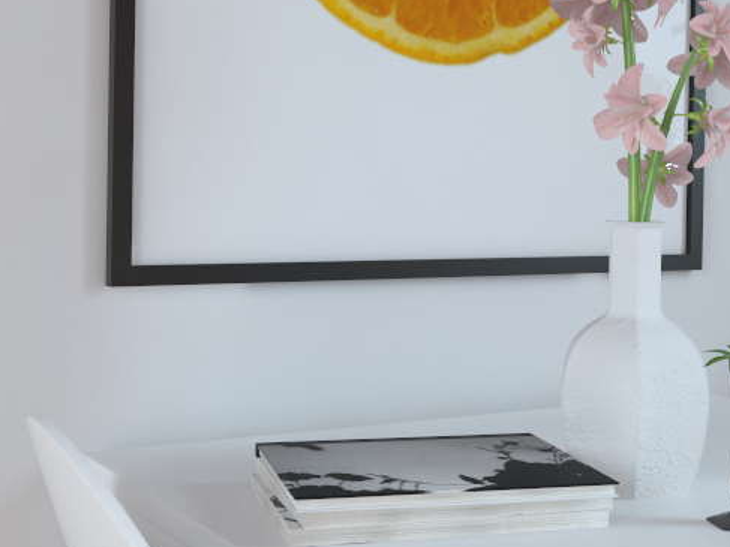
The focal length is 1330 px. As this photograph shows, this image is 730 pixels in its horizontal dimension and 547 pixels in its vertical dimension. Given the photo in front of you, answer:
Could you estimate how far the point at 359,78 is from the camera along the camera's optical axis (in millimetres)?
1477

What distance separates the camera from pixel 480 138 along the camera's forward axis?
1561 millimetres

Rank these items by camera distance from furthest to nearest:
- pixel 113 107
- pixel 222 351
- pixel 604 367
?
pixel 222 351
pixel 113 107
pixel 604 367

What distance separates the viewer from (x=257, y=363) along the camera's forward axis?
4.77 ft

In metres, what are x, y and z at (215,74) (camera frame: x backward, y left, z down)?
(-1.39, 0.16, -0.21)

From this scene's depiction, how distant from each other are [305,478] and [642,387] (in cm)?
30

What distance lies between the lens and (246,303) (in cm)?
144

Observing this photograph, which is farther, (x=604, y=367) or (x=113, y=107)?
(x=113, y=107)

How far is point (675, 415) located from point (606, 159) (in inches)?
22.4

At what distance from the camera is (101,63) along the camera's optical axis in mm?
1346

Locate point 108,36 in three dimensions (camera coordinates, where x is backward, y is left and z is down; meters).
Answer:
(-1.35, 0.26, -0.24)

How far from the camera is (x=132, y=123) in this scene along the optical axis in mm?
1348

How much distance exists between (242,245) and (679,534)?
584 millimetres

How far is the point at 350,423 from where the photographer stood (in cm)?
151

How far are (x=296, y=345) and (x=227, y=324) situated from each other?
9cm

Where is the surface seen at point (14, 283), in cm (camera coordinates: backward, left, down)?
(-132, 34, 1)

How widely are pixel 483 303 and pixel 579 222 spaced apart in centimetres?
17

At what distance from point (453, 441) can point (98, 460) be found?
35 cm

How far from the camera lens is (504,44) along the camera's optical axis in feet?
5.15

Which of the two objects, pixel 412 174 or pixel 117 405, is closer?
pixel 117 405

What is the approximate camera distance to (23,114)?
1312 millimetres

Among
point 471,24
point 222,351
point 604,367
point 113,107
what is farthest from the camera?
point 471,24

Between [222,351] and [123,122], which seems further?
[222,351]
